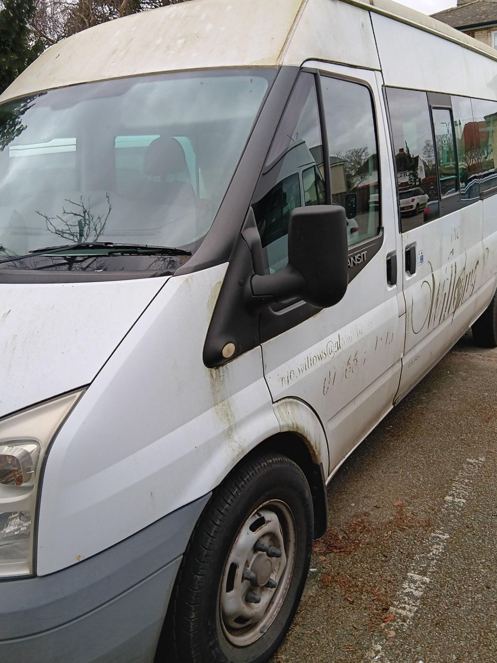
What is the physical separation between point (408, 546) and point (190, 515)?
5.46 ft

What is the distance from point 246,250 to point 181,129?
644 mm

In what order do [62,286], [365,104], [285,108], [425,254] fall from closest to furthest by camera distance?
[62,286]
[285,108]
[365,104]
[425,254]

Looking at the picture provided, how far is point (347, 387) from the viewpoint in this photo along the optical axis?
3026 millimetres

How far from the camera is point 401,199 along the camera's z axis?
11.5ft

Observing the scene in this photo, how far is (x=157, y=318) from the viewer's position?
75.3 inches

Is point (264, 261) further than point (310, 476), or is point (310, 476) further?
point (310, 476)

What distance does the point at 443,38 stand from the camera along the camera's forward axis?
4454 millimetres

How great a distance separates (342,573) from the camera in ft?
10.0

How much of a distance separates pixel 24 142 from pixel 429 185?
233 cm

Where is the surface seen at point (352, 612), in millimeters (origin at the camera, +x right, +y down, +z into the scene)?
(433, 1164, 2797)

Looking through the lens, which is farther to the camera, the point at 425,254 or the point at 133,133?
the point at 425,254

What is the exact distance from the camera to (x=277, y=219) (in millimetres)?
2395

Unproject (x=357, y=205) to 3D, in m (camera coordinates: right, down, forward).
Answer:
(0.50, -0.58, 3.04)

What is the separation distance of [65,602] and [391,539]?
203 centimetres

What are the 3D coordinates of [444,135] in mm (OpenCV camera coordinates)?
(1292, -1290, 4351)

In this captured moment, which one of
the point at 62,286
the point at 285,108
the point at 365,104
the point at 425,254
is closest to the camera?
the point at 62,286

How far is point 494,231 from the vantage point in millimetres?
5624

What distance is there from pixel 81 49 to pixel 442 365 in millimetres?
4205

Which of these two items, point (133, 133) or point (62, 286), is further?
point (133, 133)

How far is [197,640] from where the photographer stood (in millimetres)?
2080

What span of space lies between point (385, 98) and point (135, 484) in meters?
2.46

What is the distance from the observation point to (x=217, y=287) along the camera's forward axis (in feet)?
6.86
